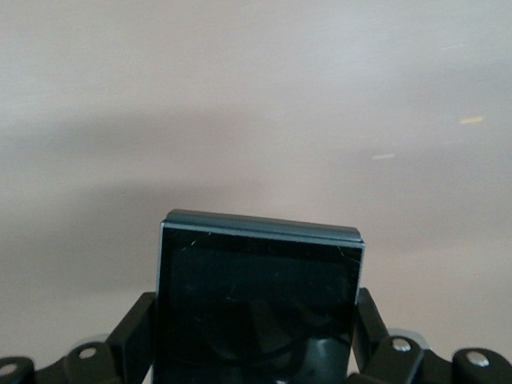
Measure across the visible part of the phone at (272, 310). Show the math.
True span ≈ 7.2 cm
Opposite edges: (157, 302), (353, 316)
Span in pixels = √((353 - 157)² + (316 - 302)²) = 196 px
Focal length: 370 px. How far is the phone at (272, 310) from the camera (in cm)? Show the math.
Depth = focal length · true span / span in pixels = 370 · 7.2 / 196 = 13.6 cm
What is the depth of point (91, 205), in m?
0.293
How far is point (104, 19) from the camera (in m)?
0.266
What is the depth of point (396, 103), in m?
0.304
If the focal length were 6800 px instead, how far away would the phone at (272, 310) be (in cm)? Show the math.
Depth = focal length · true span / span in pixels = 6800 · 7.2 / 196 = 249.8 cm
